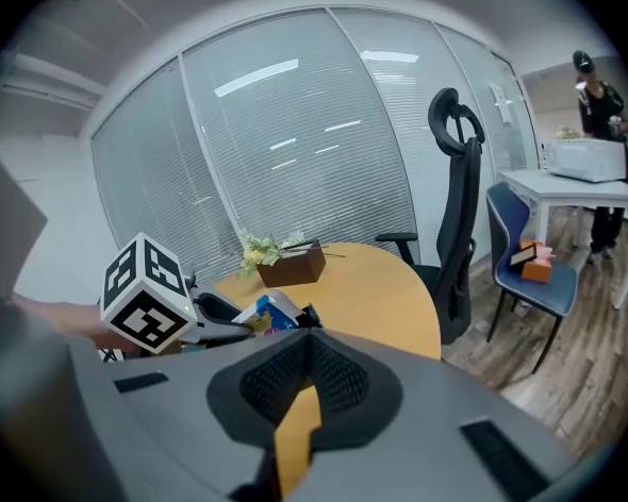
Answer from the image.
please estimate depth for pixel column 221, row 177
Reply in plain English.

In this image, the depth of pixel column 221, row 177 is roughly 79.5 centimetres.

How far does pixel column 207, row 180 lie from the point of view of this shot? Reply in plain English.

The camera is separated from pixel column 207, row 180 by 79.0 centimetres.

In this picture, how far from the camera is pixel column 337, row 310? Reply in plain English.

The camera is separated from pixel column 337, row 310 by 33.7 centimetres.

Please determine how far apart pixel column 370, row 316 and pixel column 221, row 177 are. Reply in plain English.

The distance of pixel column 370, row 316 from pixel column 221, row 177 is about 98.3 centimetres.

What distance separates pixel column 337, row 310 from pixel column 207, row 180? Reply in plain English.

From pixel column 337, row 310 to pixel column 207, row 180 it is 98.2 centimetres.

